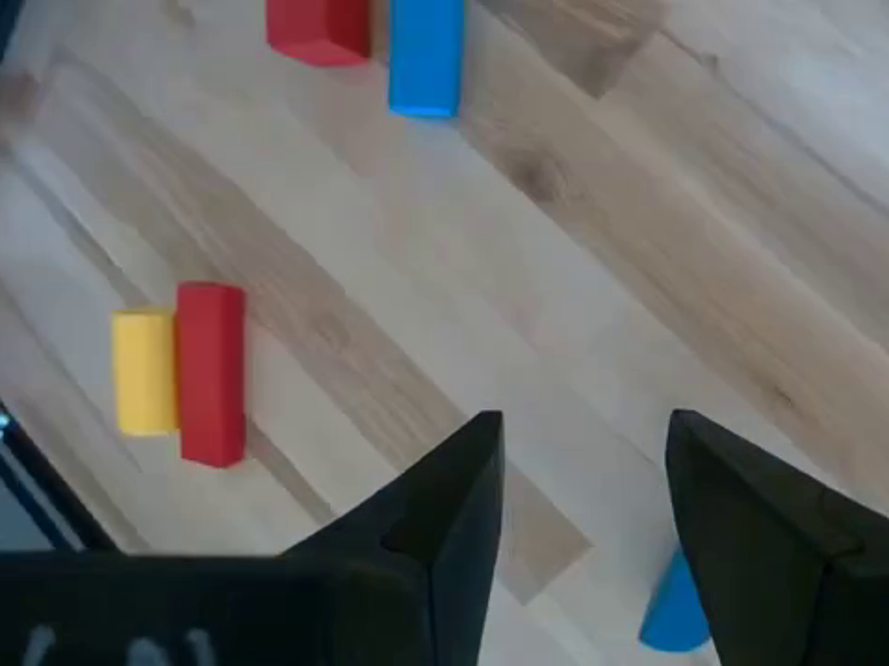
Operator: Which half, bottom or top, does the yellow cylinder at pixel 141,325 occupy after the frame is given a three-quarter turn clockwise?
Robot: bottom
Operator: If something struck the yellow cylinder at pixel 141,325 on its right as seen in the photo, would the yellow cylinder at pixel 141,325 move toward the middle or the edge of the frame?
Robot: the edge
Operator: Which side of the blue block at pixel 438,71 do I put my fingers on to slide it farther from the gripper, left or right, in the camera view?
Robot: right
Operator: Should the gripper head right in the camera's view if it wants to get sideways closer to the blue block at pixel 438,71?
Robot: no
